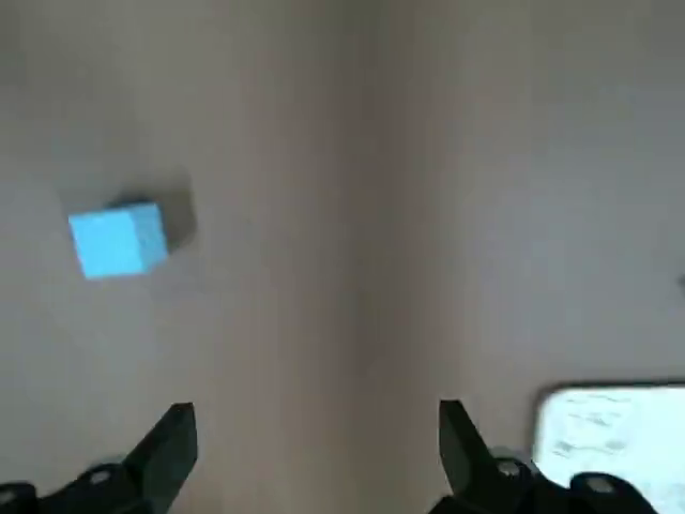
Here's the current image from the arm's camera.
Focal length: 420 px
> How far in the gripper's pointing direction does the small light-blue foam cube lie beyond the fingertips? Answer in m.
0.217 m
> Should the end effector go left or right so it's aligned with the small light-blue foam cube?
left
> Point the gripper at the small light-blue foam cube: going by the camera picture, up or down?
up
